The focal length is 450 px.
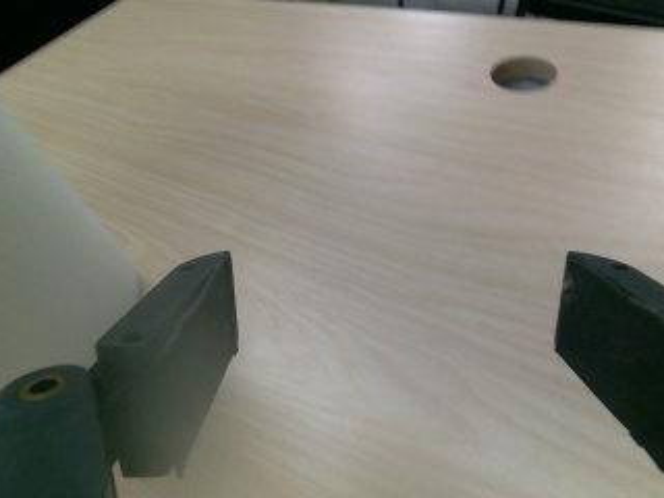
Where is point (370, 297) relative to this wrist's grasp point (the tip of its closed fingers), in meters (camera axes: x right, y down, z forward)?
(0.006, 0.020, 0.134)

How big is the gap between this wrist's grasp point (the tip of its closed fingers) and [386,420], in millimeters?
116

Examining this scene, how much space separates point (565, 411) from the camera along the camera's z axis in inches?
7.45

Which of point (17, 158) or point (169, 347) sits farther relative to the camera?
point (17, 158)

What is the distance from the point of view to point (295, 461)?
7.91 inches

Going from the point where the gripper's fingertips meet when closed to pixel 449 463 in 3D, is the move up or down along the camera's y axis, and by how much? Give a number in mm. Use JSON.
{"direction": "down", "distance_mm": 84}

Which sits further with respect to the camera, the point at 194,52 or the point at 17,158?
the point at 194,52

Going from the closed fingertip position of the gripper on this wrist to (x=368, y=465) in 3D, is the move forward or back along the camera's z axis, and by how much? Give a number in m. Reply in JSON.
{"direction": "forward", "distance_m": 0.081}

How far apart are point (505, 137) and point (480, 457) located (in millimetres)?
211

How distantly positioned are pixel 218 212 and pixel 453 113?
0.185 m

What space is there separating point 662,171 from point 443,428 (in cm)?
20.6

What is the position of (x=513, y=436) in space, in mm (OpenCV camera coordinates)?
(78, 80, 188)

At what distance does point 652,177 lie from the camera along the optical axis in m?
0.258

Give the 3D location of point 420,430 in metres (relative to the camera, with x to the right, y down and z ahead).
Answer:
(0.039, 0.081, 0.198)

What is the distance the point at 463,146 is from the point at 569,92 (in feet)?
0.315

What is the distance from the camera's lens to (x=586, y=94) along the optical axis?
1.038ft

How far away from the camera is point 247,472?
203 mm

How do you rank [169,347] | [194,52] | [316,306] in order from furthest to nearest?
[194,52] > [316,306] > [169,347]

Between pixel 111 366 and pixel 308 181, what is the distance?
259mm

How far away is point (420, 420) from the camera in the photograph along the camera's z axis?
20.0cm

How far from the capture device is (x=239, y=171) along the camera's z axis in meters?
0.337

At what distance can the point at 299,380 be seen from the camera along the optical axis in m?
0.224

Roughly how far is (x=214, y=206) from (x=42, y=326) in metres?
0.134

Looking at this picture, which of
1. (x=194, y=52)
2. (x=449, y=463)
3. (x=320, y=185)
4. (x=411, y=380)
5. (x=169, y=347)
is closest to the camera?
(x=169, y=347)

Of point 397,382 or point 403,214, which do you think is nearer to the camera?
point 397,382

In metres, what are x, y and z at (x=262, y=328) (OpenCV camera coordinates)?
(-0.037, 0.043, 0.247)

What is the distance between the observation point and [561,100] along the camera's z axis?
0.318 metres
